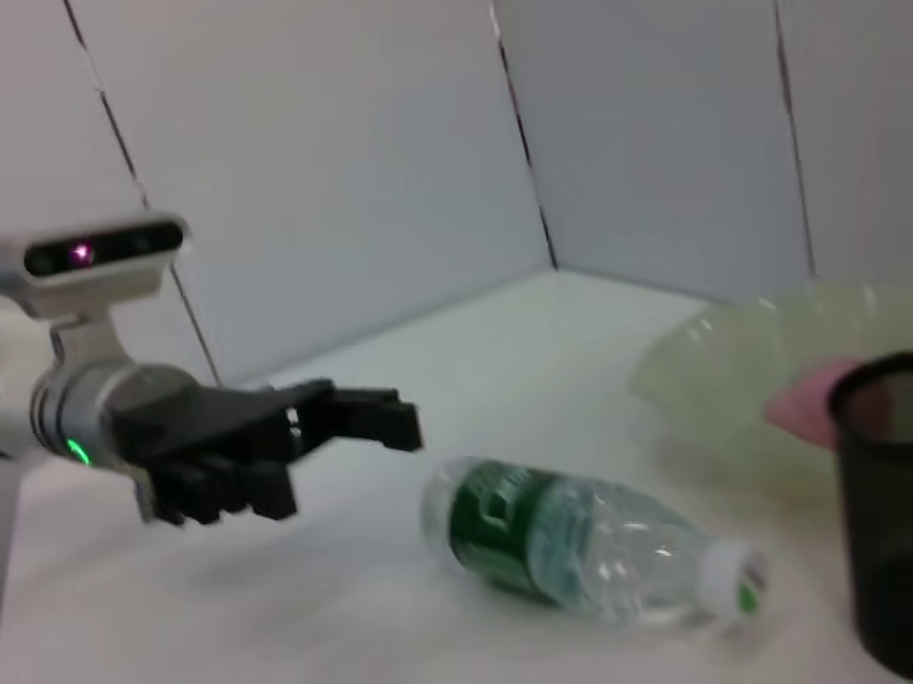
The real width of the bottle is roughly 0.06 meters.
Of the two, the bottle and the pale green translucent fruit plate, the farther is the pale green translucent fruit plate.
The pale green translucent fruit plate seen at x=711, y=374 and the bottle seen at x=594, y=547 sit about 0.21 meters from each other.
